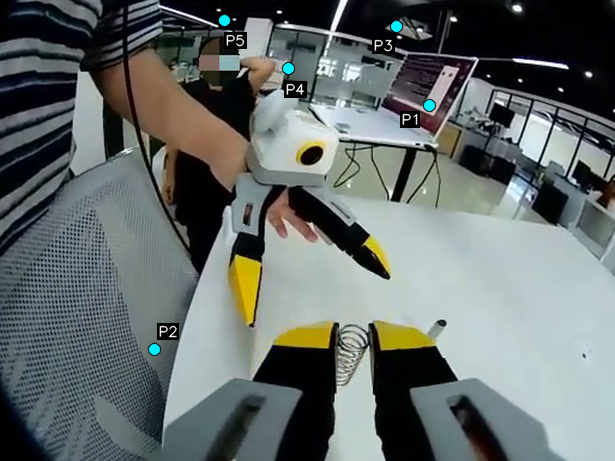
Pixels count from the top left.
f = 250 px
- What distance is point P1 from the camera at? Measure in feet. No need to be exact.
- 2 feet
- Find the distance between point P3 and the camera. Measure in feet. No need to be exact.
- 12 feet
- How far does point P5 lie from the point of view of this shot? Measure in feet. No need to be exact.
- 13 feet
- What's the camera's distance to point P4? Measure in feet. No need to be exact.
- 16 feet
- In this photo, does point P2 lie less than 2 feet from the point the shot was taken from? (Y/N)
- Y
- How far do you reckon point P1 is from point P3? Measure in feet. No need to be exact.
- 17 feet
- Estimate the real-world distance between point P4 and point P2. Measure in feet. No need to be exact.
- 19 feet
